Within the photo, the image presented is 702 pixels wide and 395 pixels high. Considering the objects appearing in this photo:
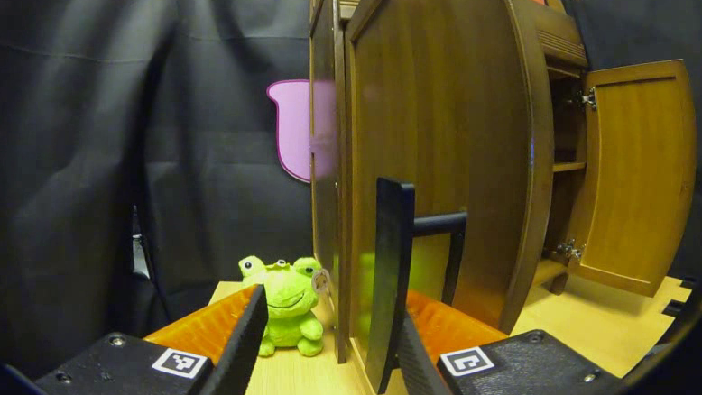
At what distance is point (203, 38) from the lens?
1.783ft

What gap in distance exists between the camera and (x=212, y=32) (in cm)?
54.9

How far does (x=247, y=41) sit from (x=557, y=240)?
96.0 centimetres

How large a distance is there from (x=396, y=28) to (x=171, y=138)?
564 millimetres

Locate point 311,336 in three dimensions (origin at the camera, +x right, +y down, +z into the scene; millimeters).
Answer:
(-60, 276, 443)

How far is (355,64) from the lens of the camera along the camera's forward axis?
0.993 feet

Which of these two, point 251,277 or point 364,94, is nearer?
point 364,94

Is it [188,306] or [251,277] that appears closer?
[251,277]

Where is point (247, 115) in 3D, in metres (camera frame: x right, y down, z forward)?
(-0.247, -0.219, 0.633)

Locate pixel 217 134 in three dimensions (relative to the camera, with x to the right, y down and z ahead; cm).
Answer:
(-32.3, -16.5, 62.7)

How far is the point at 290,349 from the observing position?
0.476 meters

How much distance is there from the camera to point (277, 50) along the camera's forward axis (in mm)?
600

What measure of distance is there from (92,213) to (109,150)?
0.122 metres

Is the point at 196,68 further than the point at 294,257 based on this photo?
No

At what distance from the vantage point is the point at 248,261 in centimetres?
45.8

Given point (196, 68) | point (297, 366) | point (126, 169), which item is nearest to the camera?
point (126, 169)

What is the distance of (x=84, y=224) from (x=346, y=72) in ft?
1.536

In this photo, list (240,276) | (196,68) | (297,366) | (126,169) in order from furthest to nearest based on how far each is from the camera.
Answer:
1. (240,276)
2. (196,68)
3. (297,366)
4. (126,169)

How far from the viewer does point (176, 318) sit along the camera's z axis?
1.965 feet

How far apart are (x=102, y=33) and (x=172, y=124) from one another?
295mm

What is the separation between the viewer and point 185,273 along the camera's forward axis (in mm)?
609

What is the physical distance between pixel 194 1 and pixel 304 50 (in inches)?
14.09

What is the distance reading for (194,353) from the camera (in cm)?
7.7
